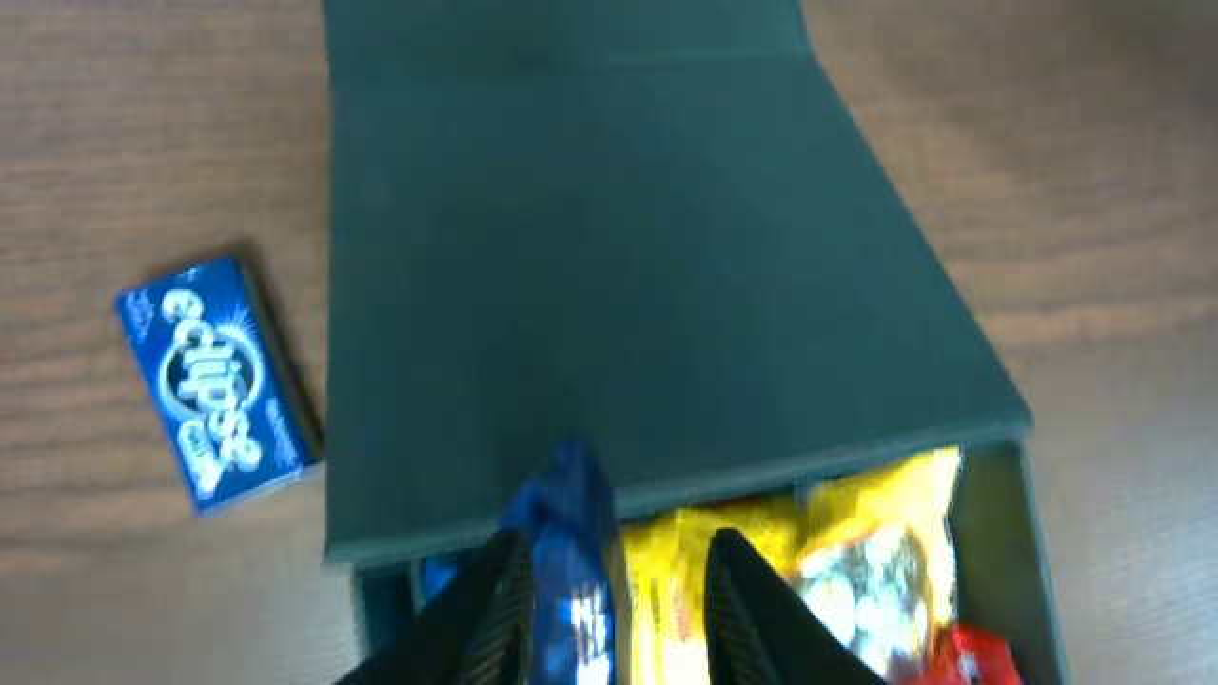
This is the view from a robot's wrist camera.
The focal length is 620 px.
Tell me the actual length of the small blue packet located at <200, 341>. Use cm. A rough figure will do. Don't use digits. Eight centimetres
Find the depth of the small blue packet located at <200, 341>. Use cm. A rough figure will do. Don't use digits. Twenty centimetres
